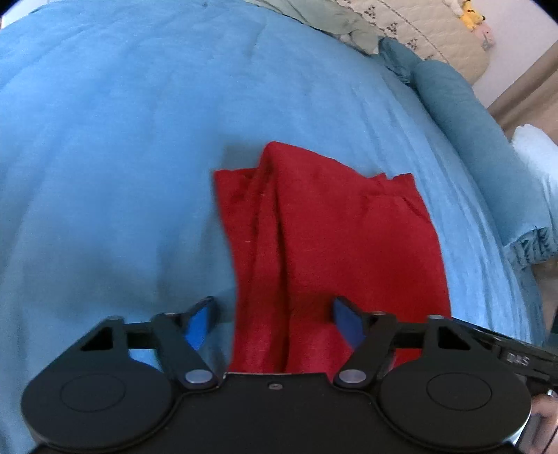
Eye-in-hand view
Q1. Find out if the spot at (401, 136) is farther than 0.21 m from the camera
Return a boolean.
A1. True

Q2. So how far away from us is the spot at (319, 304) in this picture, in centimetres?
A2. 15.8 cm from the camera.

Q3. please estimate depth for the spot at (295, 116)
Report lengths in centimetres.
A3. Somewhere near 32.4 cm.

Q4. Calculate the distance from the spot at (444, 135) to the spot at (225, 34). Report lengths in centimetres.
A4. Somewhere around 81.6 cm.

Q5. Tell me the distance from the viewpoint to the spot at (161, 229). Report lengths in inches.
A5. It's roughly 6.8 in from the lens.

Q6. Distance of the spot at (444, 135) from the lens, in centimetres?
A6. I'd estimate 76.2 cm.

